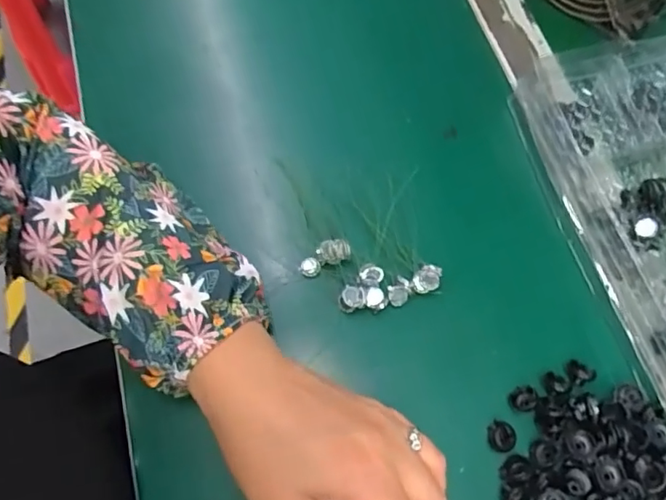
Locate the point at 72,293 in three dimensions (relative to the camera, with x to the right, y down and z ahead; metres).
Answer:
(-0.136, 0.023, 0.281)

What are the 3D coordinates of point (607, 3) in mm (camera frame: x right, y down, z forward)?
(206, -184, 405)

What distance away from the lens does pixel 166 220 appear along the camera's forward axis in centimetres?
28.7

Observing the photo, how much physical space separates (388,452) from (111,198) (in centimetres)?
18.8

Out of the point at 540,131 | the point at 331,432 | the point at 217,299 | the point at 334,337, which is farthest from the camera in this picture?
the point at 540,131

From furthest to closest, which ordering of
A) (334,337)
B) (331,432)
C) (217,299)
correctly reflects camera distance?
(334,337) → (217,299) → (331,432)

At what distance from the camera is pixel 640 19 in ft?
1.304

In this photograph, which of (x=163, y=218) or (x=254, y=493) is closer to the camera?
(x=254, y=493)

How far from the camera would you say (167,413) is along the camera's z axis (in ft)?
1.064

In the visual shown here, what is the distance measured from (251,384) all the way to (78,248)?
0.113 m

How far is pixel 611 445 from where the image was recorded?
29.2cm

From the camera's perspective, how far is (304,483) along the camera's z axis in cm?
23.7

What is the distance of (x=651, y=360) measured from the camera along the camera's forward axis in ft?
1.042

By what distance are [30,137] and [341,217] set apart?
0.178 metres

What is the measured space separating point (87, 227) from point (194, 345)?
0.278 ft

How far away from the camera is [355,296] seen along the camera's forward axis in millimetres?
323

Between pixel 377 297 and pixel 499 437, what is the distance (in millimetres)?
103

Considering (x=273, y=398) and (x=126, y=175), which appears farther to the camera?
(x=126, y=175)

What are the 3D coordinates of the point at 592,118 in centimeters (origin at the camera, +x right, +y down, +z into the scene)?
(17.4, -8.9, 36.3)

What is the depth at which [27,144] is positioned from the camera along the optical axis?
0.913 ft

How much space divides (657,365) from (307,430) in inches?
8.52

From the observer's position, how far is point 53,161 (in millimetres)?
280

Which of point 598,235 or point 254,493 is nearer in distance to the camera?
point 254,493
